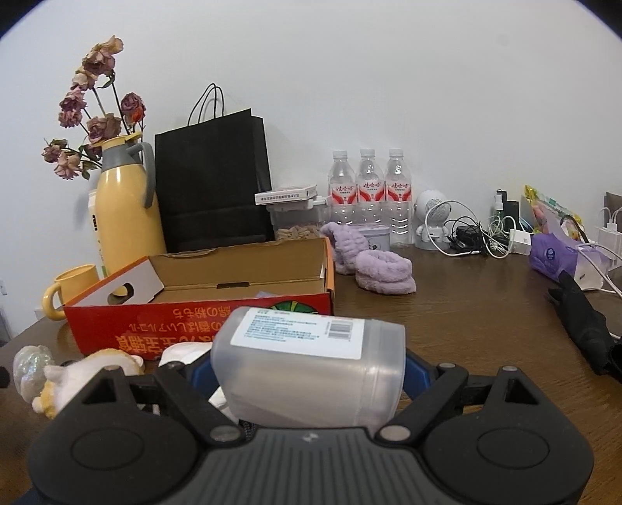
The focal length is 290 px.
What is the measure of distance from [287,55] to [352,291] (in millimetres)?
584

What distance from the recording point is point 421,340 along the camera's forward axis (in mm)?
282

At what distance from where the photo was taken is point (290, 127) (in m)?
0.609

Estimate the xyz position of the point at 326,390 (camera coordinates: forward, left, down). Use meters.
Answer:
(0.094, -0.005, 0.037)

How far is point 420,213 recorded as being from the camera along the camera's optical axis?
605 mm

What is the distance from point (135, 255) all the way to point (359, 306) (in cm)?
41.4

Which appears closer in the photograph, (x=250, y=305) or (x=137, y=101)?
(x=250, y=305)

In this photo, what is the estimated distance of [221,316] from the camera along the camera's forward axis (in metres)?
0.249

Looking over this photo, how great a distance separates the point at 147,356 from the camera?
0.895 ft

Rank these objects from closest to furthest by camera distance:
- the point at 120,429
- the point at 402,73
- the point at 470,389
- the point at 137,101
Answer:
the point at 120,429, the point at 470,389, the point at 137,101, the point at 402,73

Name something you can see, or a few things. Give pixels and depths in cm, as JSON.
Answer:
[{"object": "open red cardboard box", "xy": [194, 322], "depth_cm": 25.3}, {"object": "translucent plastic container", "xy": [311, 373], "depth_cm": 9.5}]

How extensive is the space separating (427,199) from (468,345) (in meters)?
0.417

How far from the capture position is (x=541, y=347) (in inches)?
8.92

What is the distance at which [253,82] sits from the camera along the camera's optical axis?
571 millimetres

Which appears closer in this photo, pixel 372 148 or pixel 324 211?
pixel 324 211

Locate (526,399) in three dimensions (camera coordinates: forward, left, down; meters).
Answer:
(0.067, -0.067, 0.037)

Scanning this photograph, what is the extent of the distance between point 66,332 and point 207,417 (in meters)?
0.480

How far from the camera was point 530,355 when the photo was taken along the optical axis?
0.221 m
